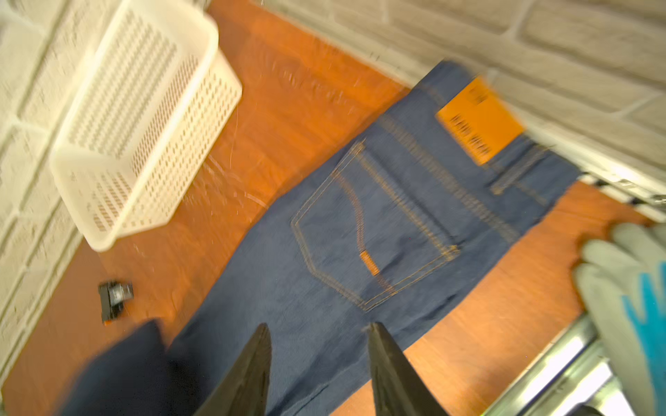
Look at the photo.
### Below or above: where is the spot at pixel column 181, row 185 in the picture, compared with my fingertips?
above

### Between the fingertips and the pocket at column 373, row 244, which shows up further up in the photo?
the pocket at column 373, row 244

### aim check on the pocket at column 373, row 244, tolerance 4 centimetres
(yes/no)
no

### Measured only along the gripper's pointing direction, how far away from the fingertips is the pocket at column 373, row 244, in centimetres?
16.7

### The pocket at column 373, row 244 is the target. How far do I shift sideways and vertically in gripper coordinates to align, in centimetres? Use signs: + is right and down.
[6.7, 8.1]

